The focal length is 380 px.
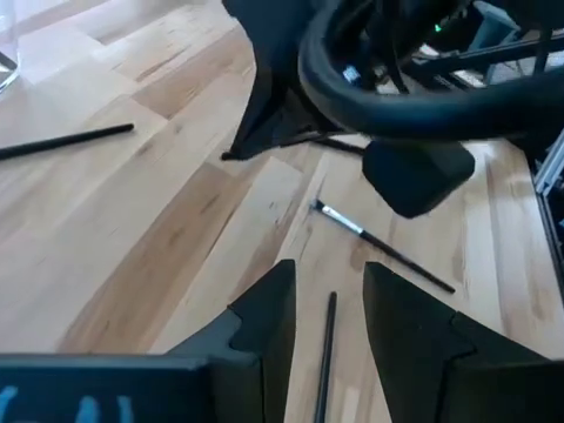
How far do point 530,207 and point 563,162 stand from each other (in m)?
0.11

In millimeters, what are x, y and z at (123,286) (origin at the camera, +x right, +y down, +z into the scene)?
(-94, 45, 231)

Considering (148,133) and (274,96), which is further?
(148,133)

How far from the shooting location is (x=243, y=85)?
405 millimetres

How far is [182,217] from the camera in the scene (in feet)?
0.91

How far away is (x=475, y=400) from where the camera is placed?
52mm

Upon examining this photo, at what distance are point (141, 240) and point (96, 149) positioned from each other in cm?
8.1

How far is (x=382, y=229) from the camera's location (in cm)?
35.5

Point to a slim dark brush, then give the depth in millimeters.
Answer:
[324, 353], 255 millimeters

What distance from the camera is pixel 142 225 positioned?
0.26 meters

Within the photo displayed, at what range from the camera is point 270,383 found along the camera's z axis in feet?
0.20

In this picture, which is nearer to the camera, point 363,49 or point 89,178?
point 363,49

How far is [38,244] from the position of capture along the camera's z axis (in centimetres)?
22.6

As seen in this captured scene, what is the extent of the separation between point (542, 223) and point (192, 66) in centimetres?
48.5

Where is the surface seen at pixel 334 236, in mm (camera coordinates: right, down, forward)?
(45, 22, 325)

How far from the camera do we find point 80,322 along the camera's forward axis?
0.690 ft

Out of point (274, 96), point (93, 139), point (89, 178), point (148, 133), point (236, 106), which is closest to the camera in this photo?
point (274, 96)
